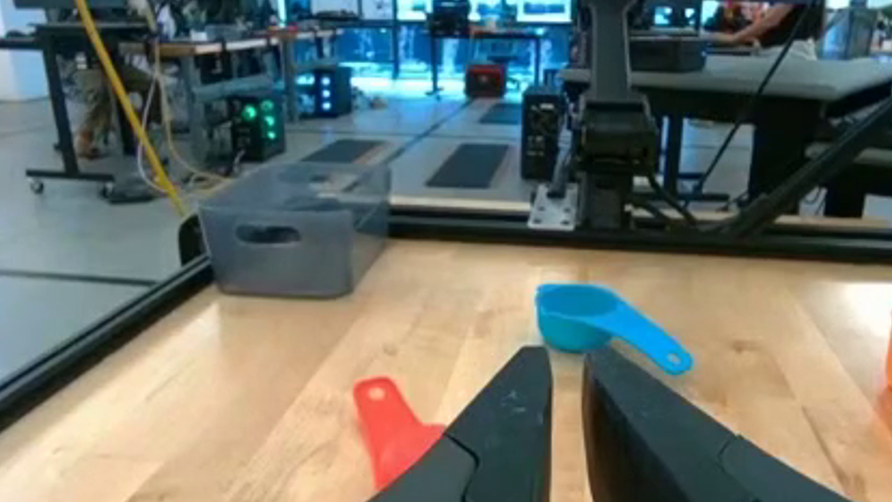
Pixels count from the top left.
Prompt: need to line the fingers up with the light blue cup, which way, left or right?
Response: Right.

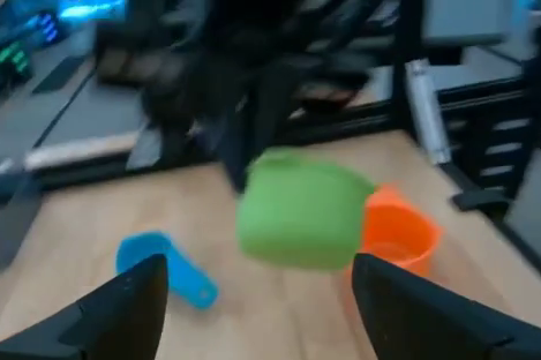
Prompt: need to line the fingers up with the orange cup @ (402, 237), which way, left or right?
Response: Right.

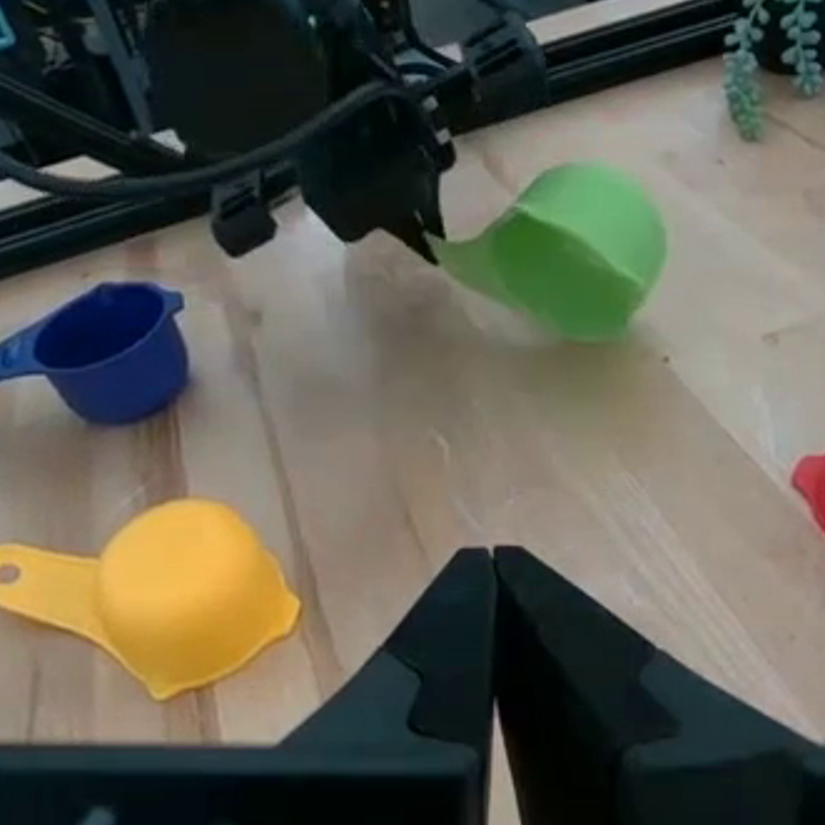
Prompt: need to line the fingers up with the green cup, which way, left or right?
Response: Right.

